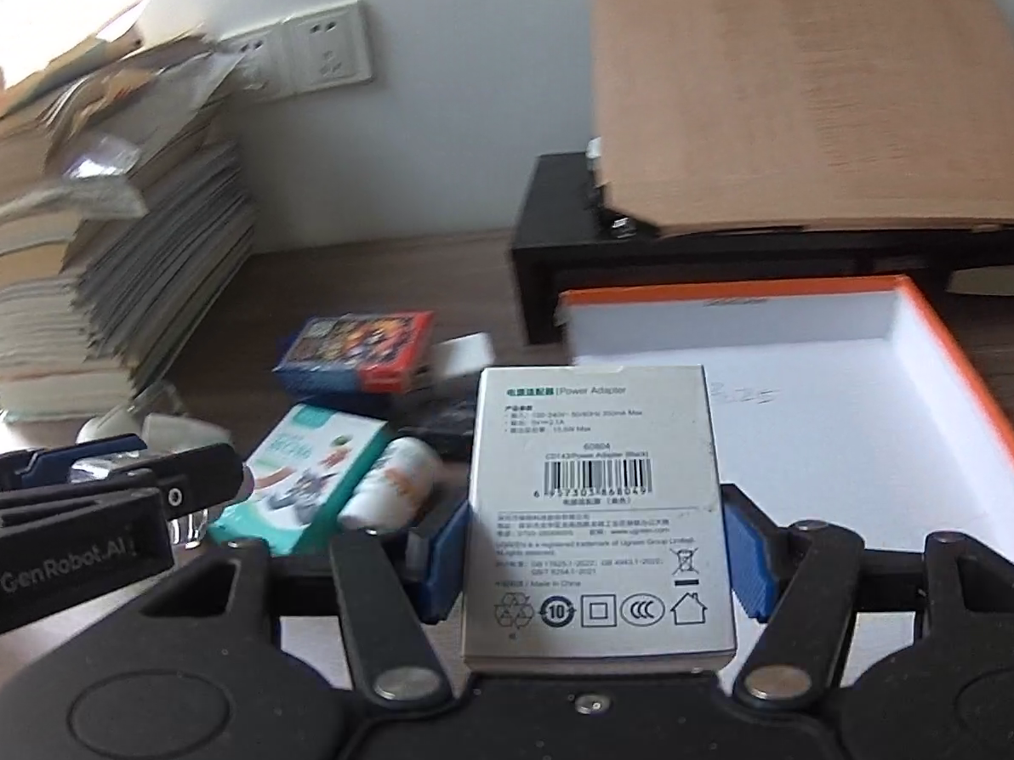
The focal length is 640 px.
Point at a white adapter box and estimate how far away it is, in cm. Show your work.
Position in the image: (595, 552)
Endpoints: (471, 521), (721, 517)
Size in pixels = sqrt((721 - 471)^2 + (521 - 517)^2) = 250 px
Actual size ≈ 5.1 cm
Depth = focal length * actual size / size in pixels = 640 * 5.1 / 250 = 13.1 cm
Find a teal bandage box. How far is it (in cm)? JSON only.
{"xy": [307, 467], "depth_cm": 31.4}
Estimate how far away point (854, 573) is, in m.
0.077
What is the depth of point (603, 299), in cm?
39.9
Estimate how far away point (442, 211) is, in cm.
61.9
